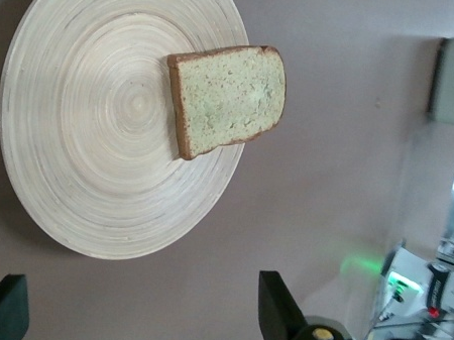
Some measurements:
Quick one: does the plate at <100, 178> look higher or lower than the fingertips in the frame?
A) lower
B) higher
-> B
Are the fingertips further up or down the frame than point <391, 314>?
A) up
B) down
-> A
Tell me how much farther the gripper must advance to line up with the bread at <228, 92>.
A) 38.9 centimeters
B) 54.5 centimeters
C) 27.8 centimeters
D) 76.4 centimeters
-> C
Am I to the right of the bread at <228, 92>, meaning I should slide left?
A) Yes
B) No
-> B
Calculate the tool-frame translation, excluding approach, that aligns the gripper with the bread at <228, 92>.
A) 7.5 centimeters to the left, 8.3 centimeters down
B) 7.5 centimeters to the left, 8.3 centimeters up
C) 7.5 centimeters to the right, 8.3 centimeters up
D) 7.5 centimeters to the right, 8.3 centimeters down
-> C
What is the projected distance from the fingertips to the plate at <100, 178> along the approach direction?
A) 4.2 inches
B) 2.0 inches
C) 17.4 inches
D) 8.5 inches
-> D
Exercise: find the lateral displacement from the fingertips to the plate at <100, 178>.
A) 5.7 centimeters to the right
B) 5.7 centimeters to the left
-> B
